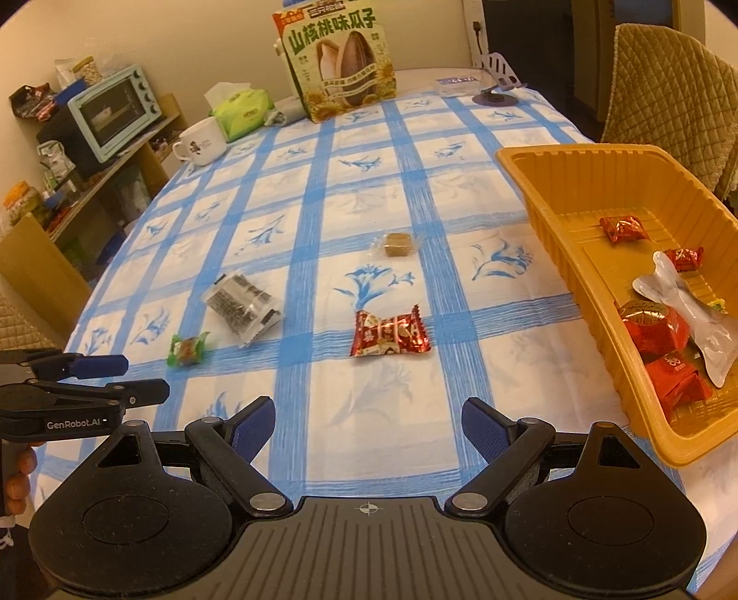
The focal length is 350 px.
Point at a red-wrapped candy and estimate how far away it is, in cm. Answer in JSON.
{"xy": [390, 333], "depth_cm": 23.6}
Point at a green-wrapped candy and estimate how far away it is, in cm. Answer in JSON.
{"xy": [187, 350], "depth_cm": 27.1}
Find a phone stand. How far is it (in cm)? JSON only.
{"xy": [496, 79], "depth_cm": 45.9}
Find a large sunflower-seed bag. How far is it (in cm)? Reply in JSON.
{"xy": [342, 60], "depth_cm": 50.9}
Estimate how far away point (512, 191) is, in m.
0.329
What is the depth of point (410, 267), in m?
0.289
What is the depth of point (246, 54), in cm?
99.2
